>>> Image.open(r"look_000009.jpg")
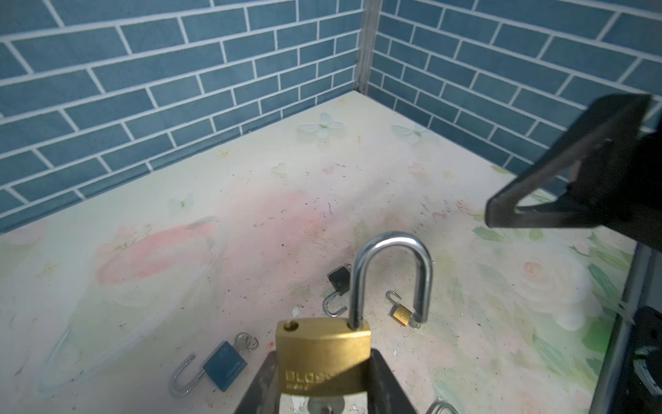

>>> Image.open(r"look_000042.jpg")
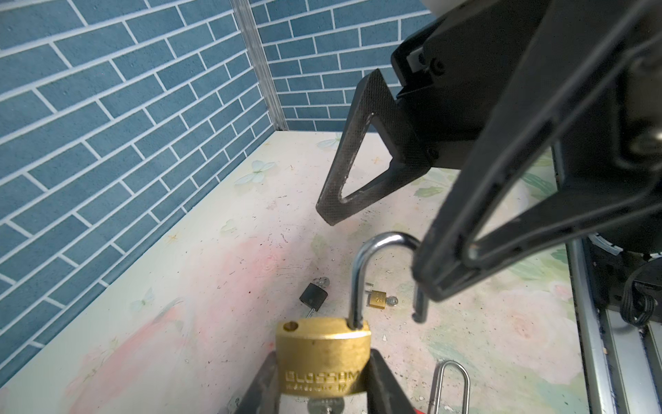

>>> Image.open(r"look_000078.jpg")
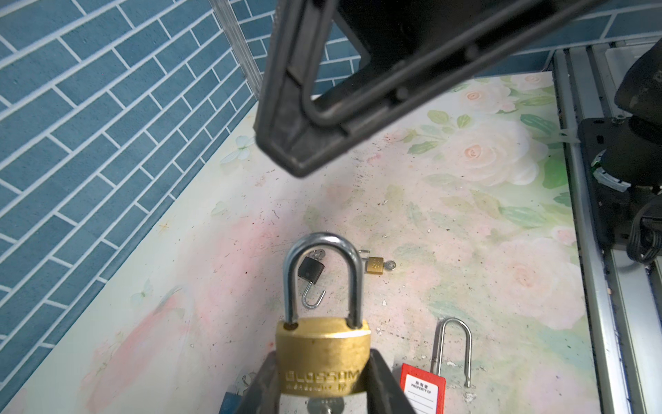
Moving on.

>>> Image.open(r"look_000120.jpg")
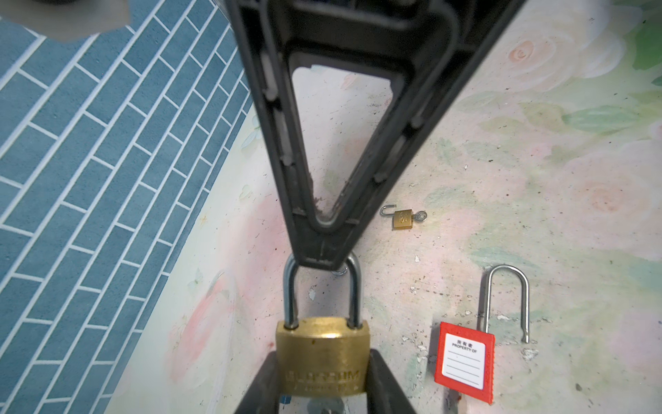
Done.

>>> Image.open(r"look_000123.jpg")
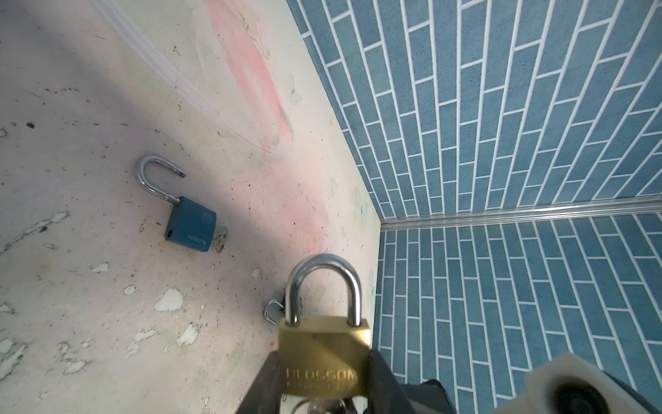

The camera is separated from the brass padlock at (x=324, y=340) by eighty-four millimetres.
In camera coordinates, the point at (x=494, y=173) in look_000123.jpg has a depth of six hundred thirty-seven millimetres.
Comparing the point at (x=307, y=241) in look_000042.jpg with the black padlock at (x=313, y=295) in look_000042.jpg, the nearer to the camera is the black padlock at (x=313, y=295) in look_000042.jpg.
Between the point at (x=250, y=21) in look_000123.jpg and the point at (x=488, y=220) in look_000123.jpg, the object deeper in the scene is the point at (x=488, y=220) in look_000123.jpg.
